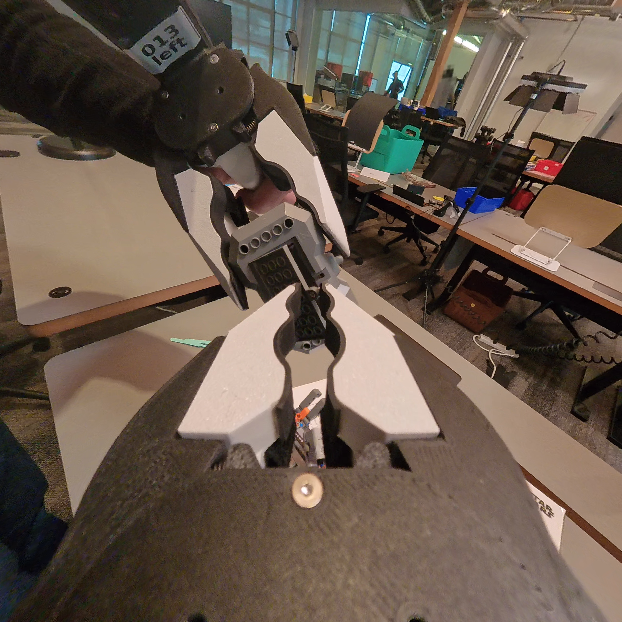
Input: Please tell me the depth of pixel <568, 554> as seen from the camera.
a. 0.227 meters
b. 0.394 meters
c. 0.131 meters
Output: b
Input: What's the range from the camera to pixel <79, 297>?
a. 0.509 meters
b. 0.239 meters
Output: a
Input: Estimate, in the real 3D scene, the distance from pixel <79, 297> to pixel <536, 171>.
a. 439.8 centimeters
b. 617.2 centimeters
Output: a
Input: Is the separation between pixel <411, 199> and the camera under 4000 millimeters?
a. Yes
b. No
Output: a
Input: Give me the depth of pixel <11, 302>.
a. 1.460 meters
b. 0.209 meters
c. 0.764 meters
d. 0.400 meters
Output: a
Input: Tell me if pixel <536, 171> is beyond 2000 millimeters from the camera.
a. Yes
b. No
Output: a
